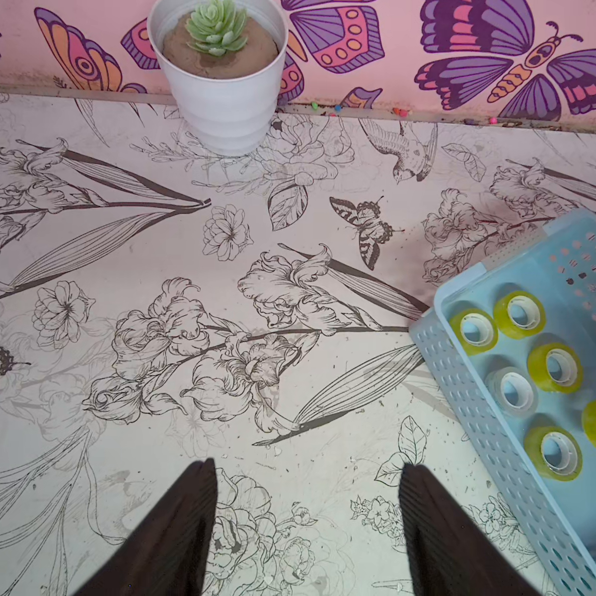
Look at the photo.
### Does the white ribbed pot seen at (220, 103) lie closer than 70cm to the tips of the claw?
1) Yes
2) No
1

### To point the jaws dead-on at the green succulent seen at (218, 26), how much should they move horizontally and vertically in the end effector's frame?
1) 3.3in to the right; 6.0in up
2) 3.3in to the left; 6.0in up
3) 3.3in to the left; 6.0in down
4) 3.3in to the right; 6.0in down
2

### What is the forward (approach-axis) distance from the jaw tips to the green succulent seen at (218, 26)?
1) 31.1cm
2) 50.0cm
1

